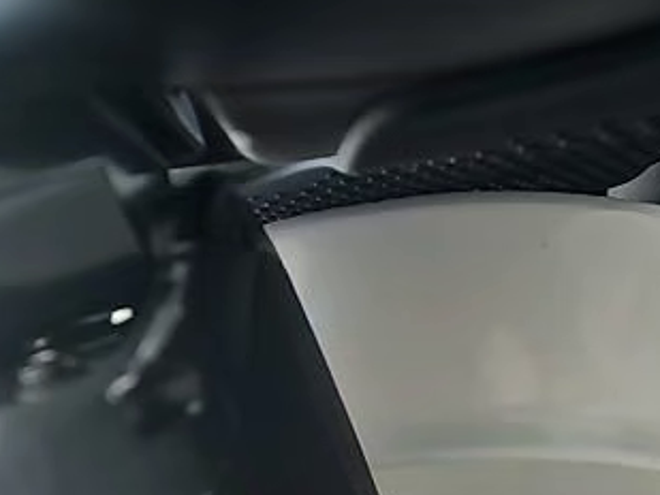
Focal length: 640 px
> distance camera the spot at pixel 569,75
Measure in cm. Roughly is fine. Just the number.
6
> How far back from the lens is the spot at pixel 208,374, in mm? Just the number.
53
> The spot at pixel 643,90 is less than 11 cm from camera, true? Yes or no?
yes
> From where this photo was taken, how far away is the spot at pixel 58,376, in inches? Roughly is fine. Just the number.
2
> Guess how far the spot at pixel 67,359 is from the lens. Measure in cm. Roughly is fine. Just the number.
5
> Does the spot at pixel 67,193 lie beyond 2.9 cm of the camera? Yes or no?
yes
